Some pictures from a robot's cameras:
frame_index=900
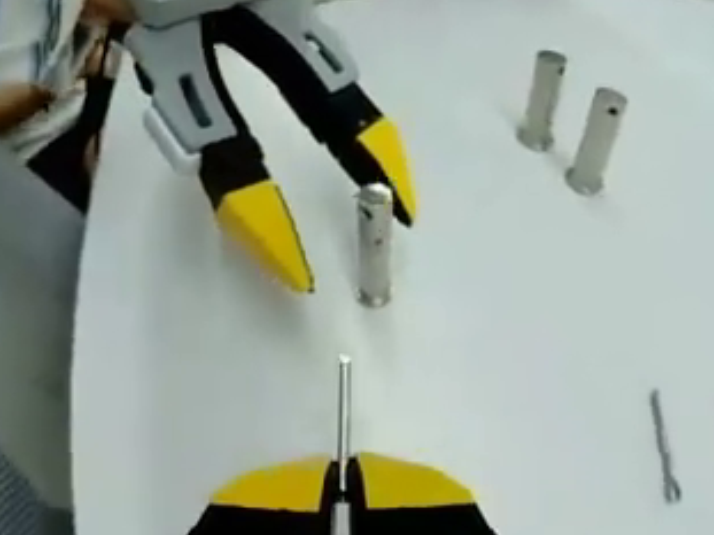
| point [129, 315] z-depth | 22.7cm |
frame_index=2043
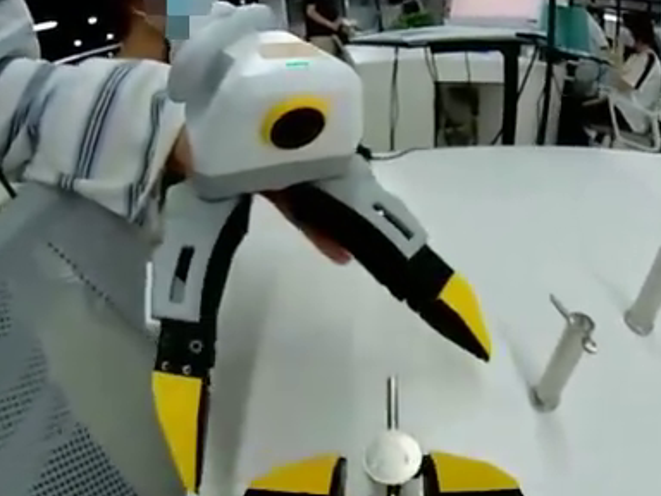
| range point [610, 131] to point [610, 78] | 33.6cm |
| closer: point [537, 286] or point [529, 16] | point [537, 286] |
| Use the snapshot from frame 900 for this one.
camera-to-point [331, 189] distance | 28.1cm |
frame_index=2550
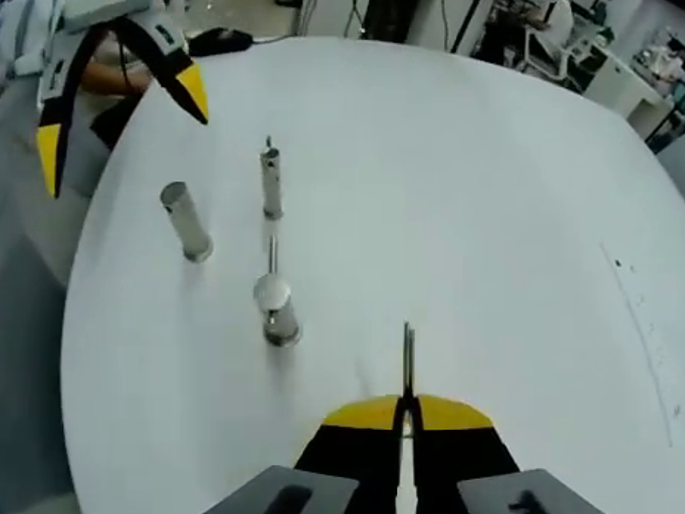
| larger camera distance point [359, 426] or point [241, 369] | point [241, 369] |
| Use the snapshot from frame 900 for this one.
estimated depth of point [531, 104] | 28.6cm |
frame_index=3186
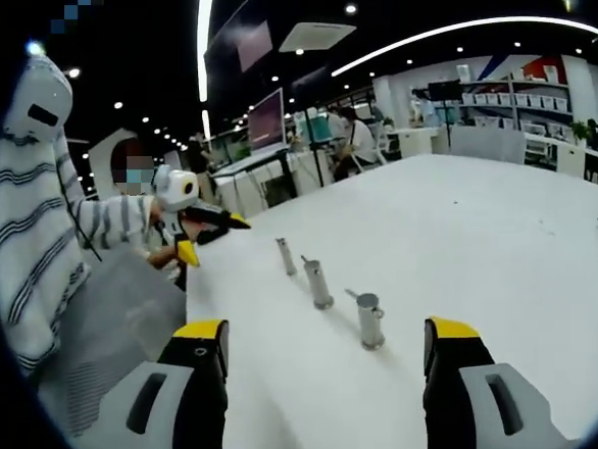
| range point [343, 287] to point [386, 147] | 373.8cm |
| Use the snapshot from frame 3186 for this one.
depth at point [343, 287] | 28.3cm |
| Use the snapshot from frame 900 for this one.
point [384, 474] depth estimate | 10.4cm |
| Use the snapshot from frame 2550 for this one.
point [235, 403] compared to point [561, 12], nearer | point [235, 403] |
